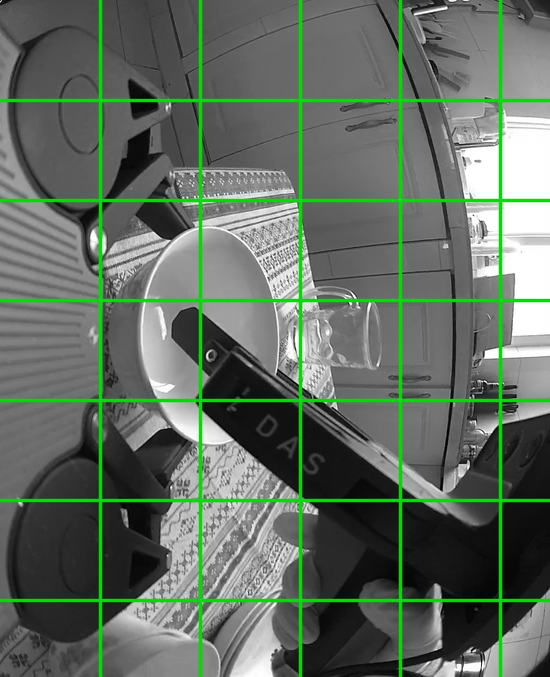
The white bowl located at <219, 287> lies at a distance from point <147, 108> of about 12cm.
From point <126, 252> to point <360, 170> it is 77cm.
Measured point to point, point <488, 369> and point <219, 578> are 148cm apart.
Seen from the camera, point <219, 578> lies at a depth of 23cm.
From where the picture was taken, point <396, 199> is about 74cm away.
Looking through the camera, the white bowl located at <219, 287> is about 19cm away.
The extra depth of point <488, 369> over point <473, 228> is 23cm.
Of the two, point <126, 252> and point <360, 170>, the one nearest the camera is point <126, 252>.
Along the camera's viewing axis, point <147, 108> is 8cm out.
